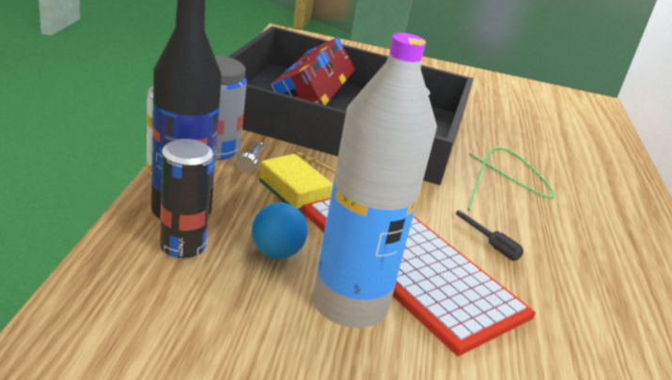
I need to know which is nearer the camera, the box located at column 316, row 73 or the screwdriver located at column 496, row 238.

screwdriver

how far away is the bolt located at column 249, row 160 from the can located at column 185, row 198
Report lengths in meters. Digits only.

0.232

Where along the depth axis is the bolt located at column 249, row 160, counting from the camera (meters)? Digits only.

0.958

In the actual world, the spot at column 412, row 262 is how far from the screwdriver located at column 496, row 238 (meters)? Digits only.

0.144

